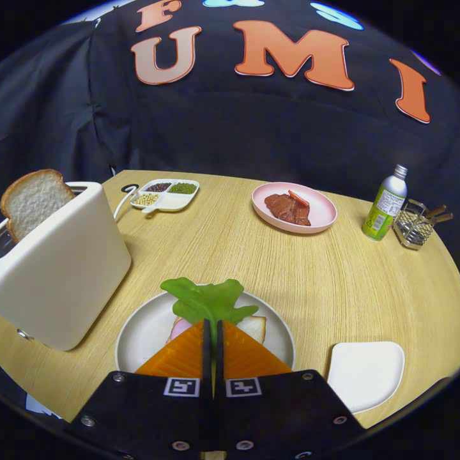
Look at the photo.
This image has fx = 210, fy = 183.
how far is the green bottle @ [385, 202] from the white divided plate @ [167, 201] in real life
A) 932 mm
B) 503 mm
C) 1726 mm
B
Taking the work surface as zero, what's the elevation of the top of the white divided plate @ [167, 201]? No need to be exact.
21 mm.
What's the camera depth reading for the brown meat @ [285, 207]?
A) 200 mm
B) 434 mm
B
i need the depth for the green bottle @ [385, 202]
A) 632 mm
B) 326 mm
B
